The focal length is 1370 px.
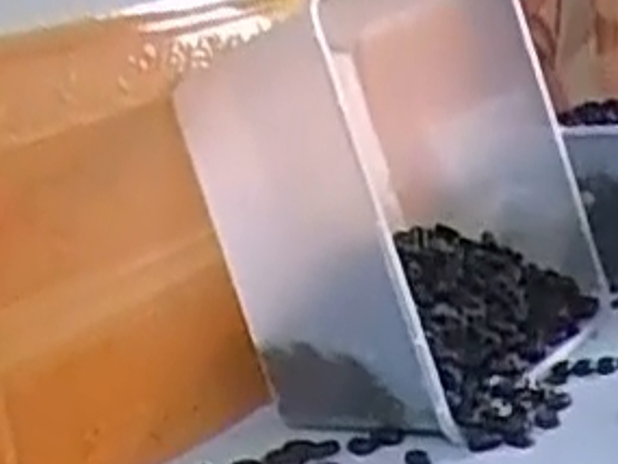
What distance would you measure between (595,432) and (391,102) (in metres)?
0.319

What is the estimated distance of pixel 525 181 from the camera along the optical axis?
42.57 inches

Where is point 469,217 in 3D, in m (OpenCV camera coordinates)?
(0.132, -0.012, 1.125)

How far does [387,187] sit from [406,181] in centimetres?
1.8

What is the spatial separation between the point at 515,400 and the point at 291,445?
0.491ft

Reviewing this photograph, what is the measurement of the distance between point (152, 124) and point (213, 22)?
0.160m

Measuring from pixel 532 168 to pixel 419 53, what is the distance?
14.4 centimetres

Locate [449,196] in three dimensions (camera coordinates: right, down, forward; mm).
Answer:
(115, -29, 1118)

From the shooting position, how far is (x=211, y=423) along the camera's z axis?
97.2 cm

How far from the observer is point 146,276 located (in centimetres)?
94.1

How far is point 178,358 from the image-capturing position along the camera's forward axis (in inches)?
37.64

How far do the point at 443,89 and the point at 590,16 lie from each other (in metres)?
0.292

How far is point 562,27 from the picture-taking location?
1.281 m

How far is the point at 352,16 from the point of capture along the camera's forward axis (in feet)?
3.191

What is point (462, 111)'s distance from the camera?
3.398 ft

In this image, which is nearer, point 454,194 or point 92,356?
point 92,356

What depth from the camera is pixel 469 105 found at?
1.030 metres

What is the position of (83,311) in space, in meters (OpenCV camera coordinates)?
(-0.150, 0.053, 0.931)

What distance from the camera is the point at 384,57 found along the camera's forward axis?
101.4cm

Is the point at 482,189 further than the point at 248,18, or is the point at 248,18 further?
the point at 482,189

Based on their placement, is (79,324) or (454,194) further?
(454,194)
